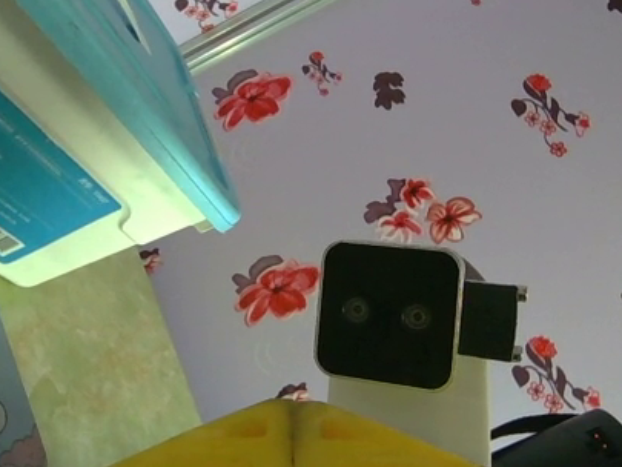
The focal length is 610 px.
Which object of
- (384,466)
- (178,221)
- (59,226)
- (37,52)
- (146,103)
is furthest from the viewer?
(178,221)

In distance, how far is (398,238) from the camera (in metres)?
0.788

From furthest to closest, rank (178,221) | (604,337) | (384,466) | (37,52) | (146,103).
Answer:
(604,337) → (178,221) → (146,103) → (37,52) → (384,466)

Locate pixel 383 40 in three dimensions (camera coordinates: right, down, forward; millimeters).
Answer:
(102, -272, 844)

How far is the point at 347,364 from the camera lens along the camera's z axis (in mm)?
182

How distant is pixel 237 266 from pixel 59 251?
1.264ft

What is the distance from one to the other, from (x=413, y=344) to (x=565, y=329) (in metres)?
0.627

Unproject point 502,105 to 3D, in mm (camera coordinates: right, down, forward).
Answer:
(254, -170, 801)

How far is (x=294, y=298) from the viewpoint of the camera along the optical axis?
0.792m

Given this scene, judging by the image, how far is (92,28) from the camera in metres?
0.299

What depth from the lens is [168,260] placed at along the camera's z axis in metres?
0.829

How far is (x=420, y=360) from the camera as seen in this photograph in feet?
0.583

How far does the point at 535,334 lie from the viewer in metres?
0.741

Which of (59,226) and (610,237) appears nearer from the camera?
(59,226)

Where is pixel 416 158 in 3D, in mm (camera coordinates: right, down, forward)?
(140, -99, 805)

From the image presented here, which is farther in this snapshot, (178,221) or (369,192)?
(369,192)

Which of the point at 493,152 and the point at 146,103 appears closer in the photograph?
the point at 146,103

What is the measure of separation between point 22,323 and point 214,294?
1.208ft

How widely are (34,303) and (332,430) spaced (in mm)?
459

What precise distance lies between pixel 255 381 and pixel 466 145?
411 mm

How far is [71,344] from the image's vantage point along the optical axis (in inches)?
19.90

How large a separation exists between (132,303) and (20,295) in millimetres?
210

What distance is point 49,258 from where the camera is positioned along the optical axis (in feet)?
1.454
